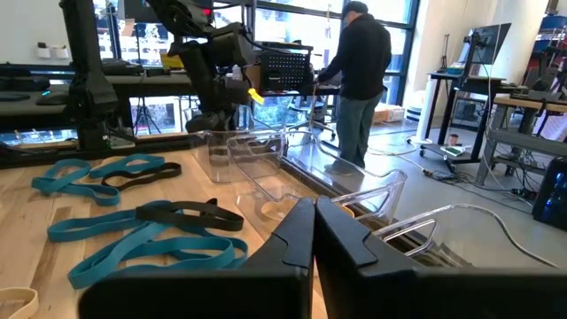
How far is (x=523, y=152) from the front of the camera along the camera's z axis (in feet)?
9.618

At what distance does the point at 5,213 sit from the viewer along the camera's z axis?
419mm

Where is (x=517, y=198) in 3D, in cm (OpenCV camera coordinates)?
(208.3, 34.7, 258.6)

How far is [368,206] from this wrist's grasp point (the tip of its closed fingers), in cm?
36.9

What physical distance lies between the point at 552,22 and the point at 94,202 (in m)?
7.008

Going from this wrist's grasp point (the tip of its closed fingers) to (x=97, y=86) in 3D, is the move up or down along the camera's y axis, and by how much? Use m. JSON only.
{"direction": "up", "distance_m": 0.171}

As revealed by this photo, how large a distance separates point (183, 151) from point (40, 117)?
45.3 cm

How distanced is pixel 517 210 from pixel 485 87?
1244mm

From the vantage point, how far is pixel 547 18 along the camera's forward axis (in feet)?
16.236

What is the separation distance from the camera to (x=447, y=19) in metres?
5.174

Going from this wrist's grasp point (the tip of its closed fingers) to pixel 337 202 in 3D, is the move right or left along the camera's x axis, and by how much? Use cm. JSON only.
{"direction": "right", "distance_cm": 4.1}

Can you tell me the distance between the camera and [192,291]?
34 mm

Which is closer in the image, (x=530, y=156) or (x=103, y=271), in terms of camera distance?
(x=103, y=271)

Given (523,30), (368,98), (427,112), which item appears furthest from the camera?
(523,30)

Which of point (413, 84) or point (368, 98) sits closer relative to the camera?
point (368, 98)

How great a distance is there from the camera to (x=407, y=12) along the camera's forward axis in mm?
5019

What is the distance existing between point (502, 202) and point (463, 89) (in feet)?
3.985

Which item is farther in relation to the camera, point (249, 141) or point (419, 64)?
point (419, 64)

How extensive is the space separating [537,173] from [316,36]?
3196 millimetres

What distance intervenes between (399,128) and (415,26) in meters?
1.894

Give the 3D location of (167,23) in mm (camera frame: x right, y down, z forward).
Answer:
(-209, -236, 493)

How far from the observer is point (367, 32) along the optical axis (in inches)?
79.57

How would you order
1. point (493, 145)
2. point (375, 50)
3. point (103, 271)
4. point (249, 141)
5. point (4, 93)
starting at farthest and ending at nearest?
1. point (493, 145)
2. point (375, 50)
3. point (4, 93)
4. point (249, 141)
5. point (103, 271)

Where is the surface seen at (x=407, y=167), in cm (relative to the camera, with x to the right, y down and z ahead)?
(132.1, 8.9, 320.1)

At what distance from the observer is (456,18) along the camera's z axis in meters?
5.230

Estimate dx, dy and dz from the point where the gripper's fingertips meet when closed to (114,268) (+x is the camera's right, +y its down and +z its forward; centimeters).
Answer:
(-19.8, 9.8, 19.8)

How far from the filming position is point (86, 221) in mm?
397
